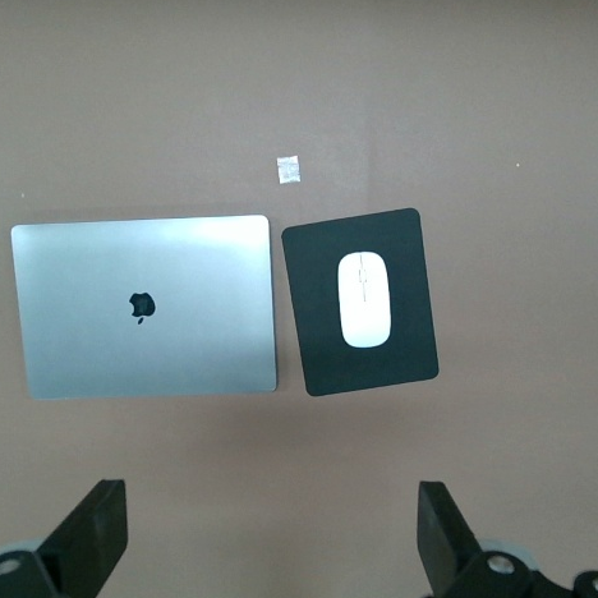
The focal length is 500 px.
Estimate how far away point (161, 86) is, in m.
0.562
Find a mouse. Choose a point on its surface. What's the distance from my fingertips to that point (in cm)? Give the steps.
Where the fingertips would meet: pixel (273, 493), depth ≈ 16.4 cm
Mouse: pixel (364, 297), depth ≈ 59.2 cm
Ahead = object depth - fingertip depth = 59.2 - 16.4 = 42.8 cm
Right of the fingertips ≈ 8.3 cm
Down from the fingertips ≈ -7.3 cm
Straight-line distance = √(ahead² + right² + down²) = √(42.8² + 8.3² + (-7.3)²) = 44.2 cm
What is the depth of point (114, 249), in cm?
57.9
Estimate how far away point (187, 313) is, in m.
0.588
